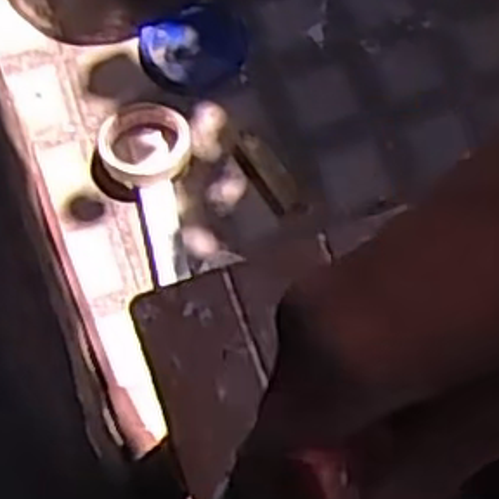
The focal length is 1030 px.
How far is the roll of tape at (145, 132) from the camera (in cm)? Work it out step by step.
Opposite edges: (95, 146), (191, 146)
True size: about 10.0 cm
Size in the image = 191 - 95 = 96 px
Distance from the camera = focal length * true size / size in the image = 1030 * 10.0 / 96 = 107.3 cm
